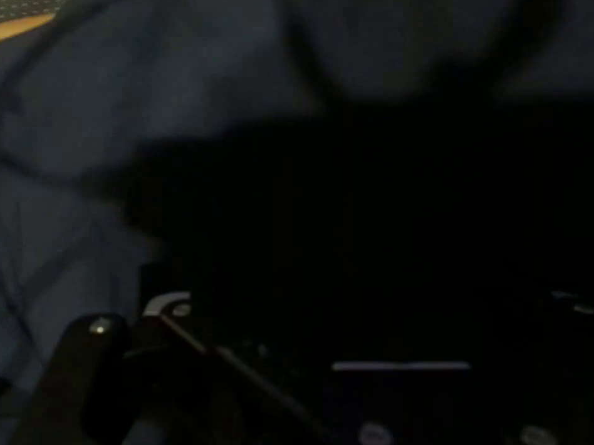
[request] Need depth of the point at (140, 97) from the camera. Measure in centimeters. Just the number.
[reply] 22.2
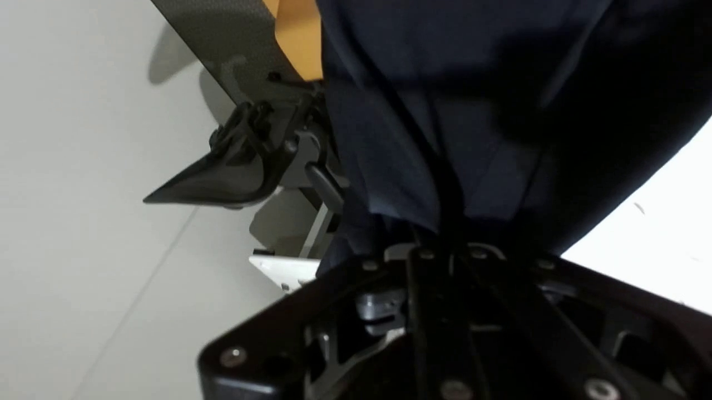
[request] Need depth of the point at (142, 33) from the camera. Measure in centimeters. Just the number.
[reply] 180.2
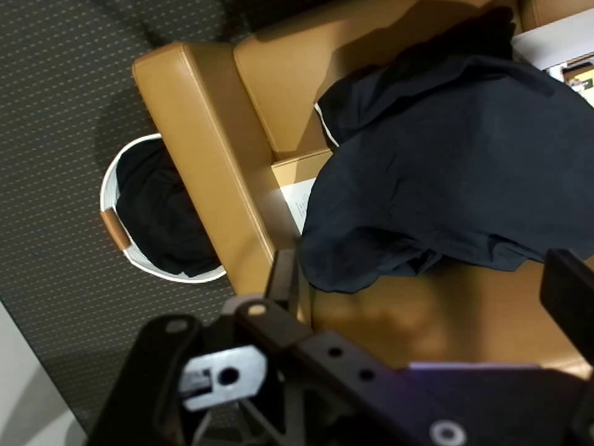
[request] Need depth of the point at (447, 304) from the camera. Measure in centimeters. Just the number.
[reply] 81.0
